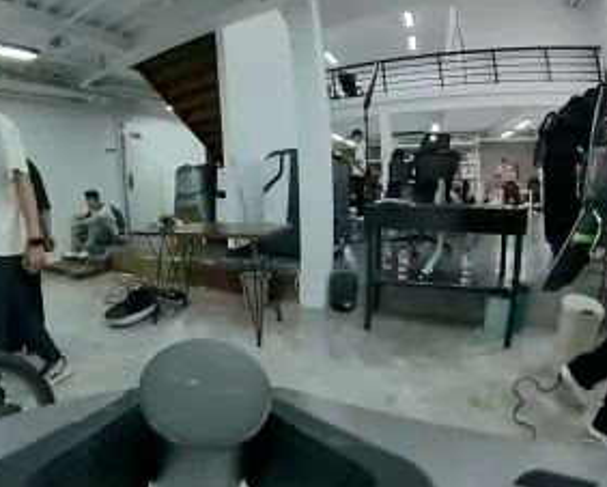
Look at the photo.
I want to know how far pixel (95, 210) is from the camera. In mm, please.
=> approx. 3741 mm
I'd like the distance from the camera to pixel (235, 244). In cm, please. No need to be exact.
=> approx. 351 cm
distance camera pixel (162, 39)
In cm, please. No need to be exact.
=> approx. 290 cm
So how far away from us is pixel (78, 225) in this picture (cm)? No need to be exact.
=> approx. 369 cm
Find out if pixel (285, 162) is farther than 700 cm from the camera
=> no
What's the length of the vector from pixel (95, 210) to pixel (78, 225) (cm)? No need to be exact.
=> approx. 34 cm
